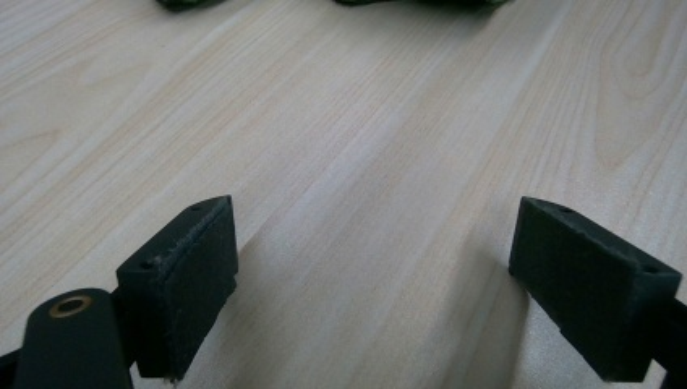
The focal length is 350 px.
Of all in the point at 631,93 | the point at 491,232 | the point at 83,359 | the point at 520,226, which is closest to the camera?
the point at 83,359

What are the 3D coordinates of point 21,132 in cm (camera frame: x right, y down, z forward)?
(-11.6, -2.3, 12.6)

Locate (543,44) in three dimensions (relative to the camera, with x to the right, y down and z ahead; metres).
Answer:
(0.085, -0.064, 0.149)

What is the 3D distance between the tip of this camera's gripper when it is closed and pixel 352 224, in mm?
8

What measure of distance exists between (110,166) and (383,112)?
0.10 meters

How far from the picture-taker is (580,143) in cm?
12.4

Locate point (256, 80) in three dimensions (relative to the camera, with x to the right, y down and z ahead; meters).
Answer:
(-0.034, -0.045, 0.138)

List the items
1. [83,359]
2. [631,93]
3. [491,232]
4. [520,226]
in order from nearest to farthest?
[83,359] < [520,226] < [491,232] < [631,93]

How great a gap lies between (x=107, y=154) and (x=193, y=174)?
33 millimetres

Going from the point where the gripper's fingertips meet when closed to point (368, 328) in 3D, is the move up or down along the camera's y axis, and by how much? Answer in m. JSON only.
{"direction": "down", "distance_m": 0.029}

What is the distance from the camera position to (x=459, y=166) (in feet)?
0.39

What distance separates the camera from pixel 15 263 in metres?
0.10

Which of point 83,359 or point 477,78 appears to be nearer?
point 83,359

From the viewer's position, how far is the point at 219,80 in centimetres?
13.8

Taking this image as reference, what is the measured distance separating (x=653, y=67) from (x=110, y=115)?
0.704 feet

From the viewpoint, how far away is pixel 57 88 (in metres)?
0.14

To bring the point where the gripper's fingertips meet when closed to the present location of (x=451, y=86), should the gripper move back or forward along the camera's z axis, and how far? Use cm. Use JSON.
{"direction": "forward", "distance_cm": 2.3}

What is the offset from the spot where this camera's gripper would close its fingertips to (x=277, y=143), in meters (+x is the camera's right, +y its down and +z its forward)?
(-0.033, -0.026, 0.010)

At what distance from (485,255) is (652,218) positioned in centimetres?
5.7

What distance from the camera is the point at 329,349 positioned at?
93mm

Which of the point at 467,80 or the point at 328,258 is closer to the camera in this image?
the point at 328,258

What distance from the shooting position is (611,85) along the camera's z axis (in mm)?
138

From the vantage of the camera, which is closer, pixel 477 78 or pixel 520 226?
pixel 520 226

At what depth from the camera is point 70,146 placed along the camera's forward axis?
123 millimetres

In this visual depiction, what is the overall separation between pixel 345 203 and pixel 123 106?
9.3 cm

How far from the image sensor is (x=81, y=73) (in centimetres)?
14.0
